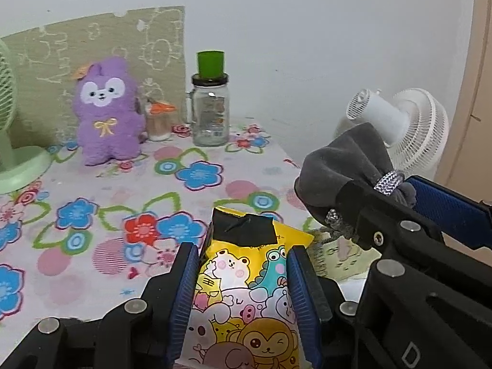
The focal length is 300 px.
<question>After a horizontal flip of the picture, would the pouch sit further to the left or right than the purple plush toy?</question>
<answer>left</answer>
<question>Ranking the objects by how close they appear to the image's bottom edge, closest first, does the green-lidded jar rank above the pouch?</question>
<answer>no</answer>
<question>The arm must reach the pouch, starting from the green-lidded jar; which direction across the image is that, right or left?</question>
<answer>right</answer>
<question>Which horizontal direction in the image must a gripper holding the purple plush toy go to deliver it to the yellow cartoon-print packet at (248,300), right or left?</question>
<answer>right</answer>
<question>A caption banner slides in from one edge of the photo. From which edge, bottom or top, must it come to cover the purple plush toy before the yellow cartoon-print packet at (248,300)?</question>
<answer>top</answer>
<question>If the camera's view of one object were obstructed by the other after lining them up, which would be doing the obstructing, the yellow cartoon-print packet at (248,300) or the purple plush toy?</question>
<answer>the yellow cartoon-print packet</answer>
